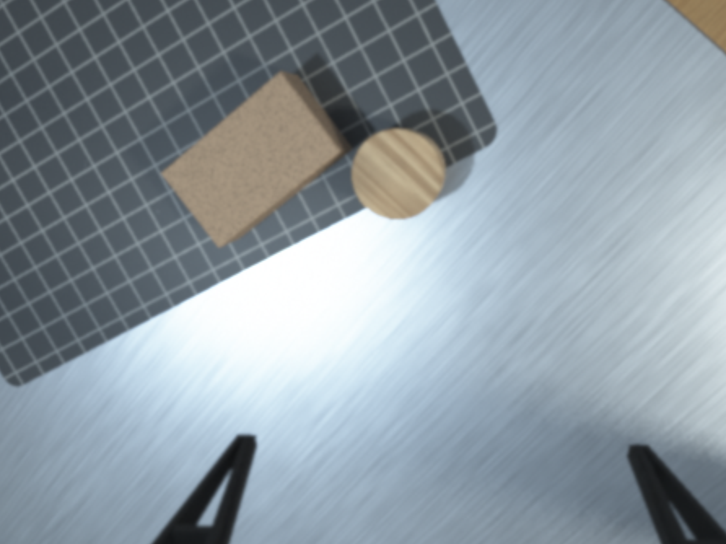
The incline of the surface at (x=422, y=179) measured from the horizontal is 0°.
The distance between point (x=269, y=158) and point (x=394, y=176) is 70mm.
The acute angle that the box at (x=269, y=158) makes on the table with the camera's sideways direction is 38°.
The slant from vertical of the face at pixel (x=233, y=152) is 90°.
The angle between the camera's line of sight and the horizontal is 73°.
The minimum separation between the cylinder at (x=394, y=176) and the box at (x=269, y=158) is 8mm.
